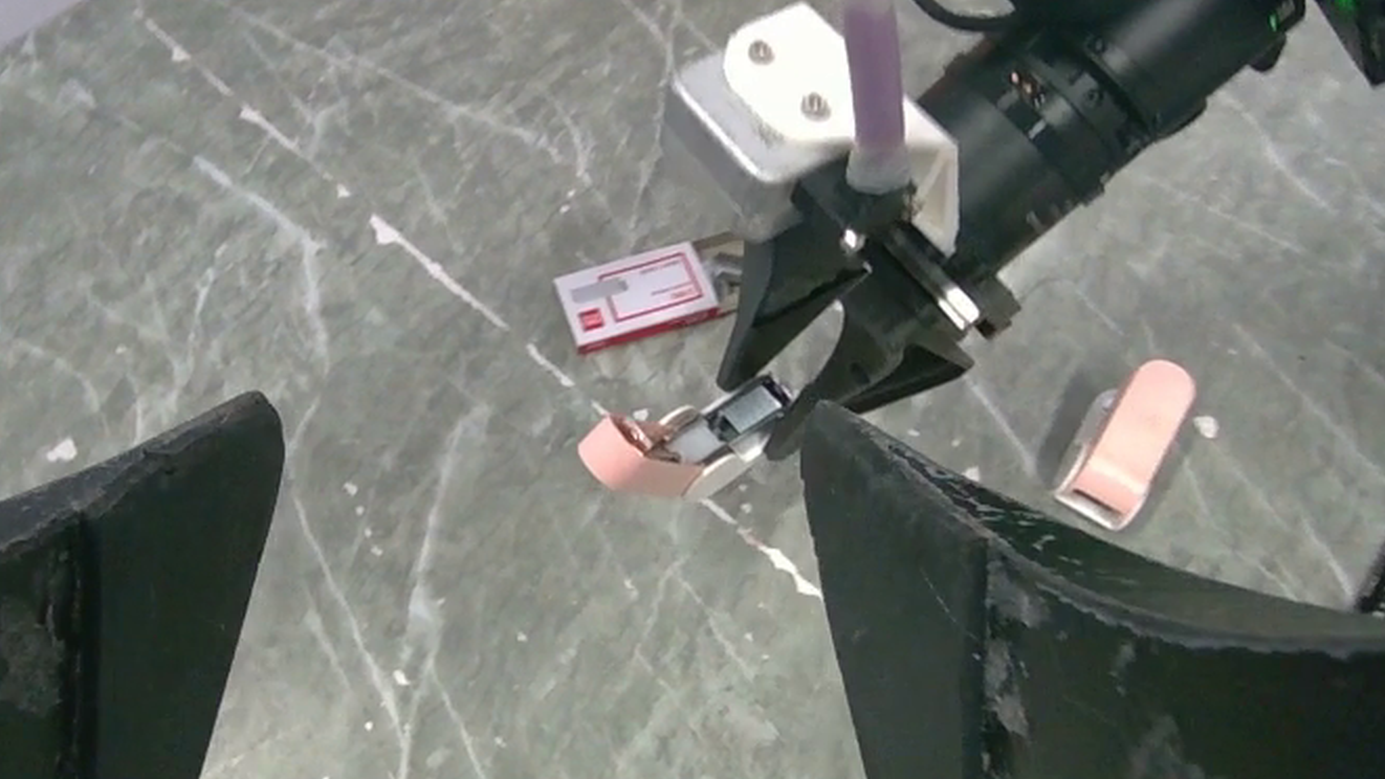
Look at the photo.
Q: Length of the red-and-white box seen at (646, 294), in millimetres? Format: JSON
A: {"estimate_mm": 76}
